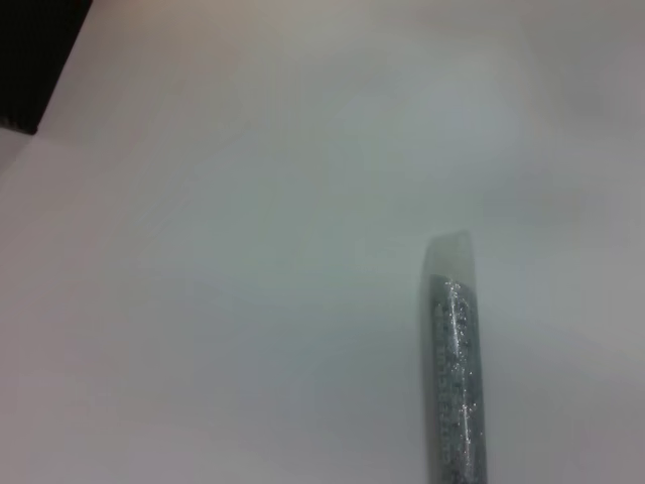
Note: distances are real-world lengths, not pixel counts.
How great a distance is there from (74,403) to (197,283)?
0.056 m

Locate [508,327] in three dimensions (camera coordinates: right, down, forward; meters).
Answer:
(0.061, 0.026, 0.197)

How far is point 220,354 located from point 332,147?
81 mm

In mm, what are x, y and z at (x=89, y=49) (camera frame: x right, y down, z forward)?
(-86, -74, 234)

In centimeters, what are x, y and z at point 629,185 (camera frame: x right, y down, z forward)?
(10.3, -2.0, 20.3)

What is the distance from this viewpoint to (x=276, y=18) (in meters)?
0.230

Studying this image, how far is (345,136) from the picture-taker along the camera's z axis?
21.6cm

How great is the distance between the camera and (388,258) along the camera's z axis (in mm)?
205

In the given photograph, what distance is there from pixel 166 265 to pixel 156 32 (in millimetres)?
90

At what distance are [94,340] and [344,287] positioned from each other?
0.086m

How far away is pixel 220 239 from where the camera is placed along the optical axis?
212 mm

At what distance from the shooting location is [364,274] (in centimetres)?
20.5

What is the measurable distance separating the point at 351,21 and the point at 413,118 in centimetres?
4.4

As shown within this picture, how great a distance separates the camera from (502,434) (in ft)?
0.624

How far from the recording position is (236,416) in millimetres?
199

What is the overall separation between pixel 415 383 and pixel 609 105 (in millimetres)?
114

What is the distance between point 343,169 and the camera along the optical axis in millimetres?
213

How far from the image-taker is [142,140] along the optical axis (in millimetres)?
223
